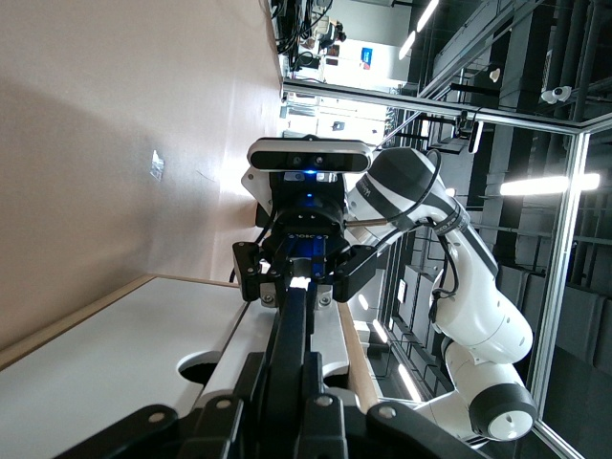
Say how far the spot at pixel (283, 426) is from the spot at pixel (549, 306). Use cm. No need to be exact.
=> 169 centimetres
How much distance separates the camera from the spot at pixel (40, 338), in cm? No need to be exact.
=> 22 centimetres
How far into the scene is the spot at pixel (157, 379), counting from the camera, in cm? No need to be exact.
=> 20 centimetres
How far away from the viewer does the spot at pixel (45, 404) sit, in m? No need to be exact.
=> 0.17 metres
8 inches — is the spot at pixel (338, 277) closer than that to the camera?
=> no
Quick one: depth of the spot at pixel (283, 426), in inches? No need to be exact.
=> 5 inches
